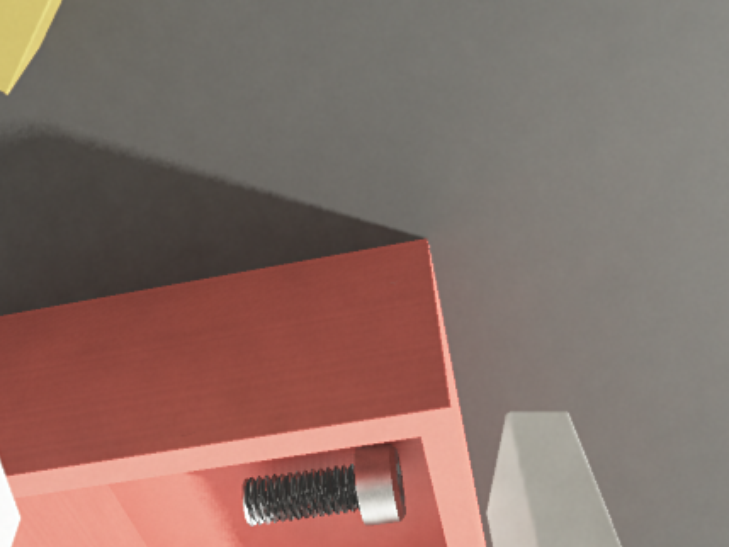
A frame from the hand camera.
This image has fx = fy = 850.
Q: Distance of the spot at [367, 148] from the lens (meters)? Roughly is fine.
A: 0.21 meters
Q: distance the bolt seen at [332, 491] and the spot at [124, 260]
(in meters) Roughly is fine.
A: 0.10 meters
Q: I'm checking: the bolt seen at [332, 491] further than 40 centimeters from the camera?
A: no
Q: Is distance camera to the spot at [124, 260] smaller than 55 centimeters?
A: yes
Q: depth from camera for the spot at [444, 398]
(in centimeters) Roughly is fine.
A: 18 centimeters
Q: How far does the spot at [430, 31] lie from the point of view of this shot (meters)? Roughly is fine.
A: 0.20 meters
